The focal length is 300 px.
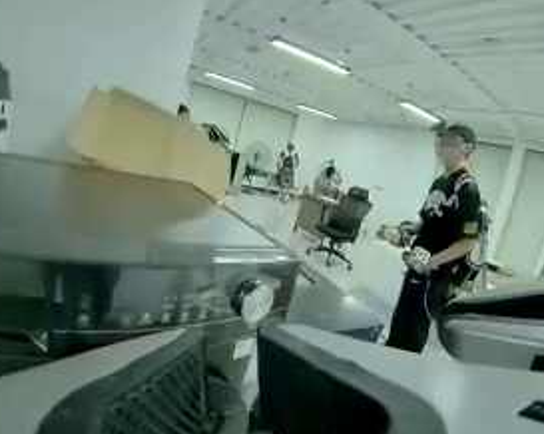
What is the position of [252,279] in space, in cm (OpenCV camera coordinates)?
(-2.9, 9.4, 44.8)

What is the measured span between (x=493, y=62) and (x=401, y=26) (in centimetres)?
116.9

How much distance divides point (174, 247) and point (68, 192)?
26.1 centimetres

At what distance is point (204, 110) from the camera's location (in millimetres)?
5290

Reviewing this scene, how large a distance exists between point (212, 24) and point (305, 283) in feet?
12.561

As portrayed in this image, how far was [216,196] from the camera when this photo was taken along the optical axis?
3.300 ft

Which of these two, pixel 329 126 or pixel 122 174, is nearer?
pixel 122 174

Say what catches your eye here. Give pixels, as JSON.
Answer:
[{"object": "person", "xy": [445, 253]}]

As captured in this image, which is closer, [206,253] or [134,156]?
[206,253]

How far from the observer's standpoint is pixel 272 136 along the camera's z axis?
557.2 cm

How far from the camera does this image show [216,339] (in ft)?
1.434

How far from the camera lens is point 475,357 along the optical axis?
146 mm

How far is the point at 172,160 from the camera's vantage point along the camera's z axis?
932 mm

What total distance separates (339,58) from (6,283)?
14.740 ft

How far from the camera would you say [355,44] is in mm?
3373

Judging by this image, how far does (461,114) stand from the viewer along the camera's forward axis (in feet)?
15.190

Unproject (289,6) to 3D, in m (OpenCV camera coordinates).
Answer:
(0.251, -2.230, 2.784)

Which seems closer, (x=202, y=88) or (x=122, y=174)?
(x=122, y=174)
